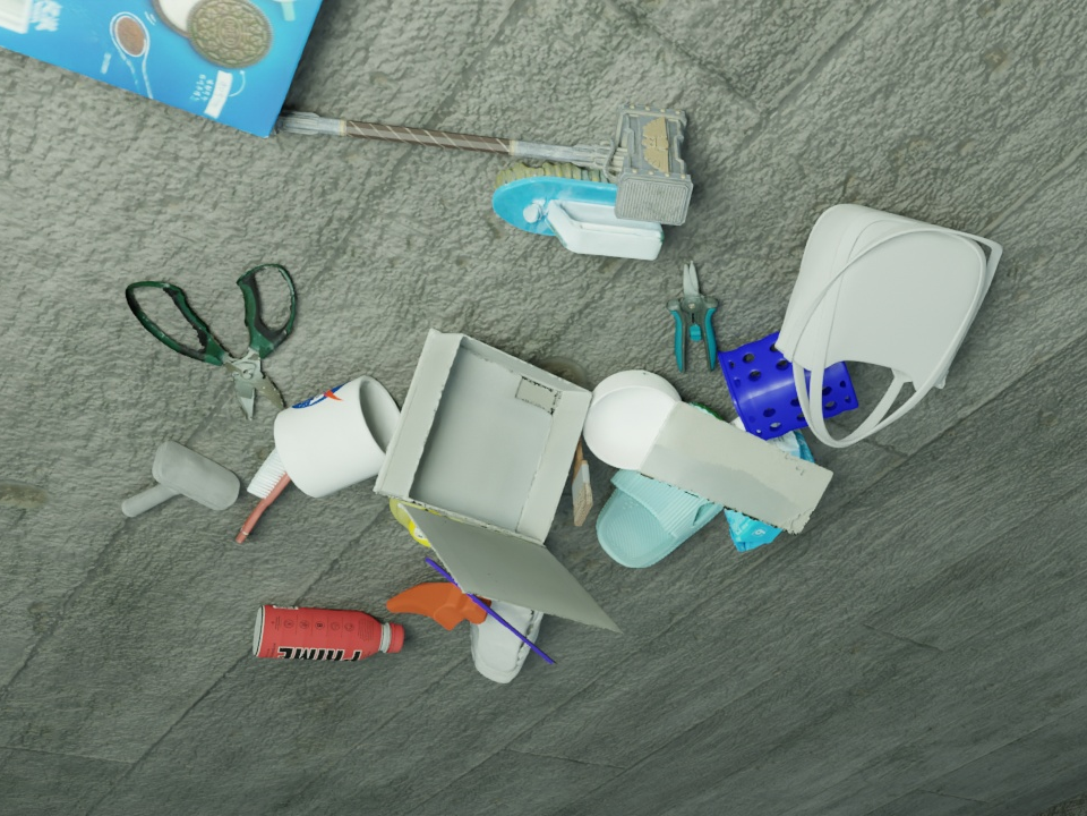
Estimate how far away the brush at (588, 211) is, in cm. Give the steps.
Edge pixels: (498, 175), (662, 245)
Physical size parallel to the image plane ≈ 14.5 cm
Size in pixels = √((662 − 498)² + (245 − 175)²) = 178 px
Focal length ≈ 1040 px
Distance from the camera = focal length × physical size ÷ size in pixels = 1040 × 14.5 ÷ 178 = 84.7 cm
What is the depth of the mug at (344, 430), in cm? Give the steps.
Edge pixels: (279, 461), (399, 410)
Physical size parallel to the image plane ≈ 12.6 cm
Size in pixels = √((399 − 279)² + (461 − 410)²) = 130 px
Distance from the camera = focal length × physical size ÷ size in pixels = 1040 × 12.6 ÷ 130 = 100.8 cm
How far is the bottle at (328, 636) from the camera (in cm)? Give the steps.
Edge pixels: (255, 630), (403, 637)
Physical size parallel to the image plane ≈ 18.5 cm
Size in pixels = √((403 − 255)² + (637 − 630)²) = 148 px
Distance from the camera = focal length × physical size ÷ size in pixels = 1040 × 18.5 ÷ 148 = 130.0 cm
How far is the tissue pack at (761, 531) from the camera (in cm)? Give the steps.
Edge pixels: (805, 437), (735, 548)
Physical size parallel to the image plane ≈ 14.5 cm
Size in pixels = √((805 − 735)² + (548 − 437)²) = 131 px
Distance from the camera = focal length × physical size ÷ size in pixels = 1040 × 14.5 ÷ 131 = 115.1 cm
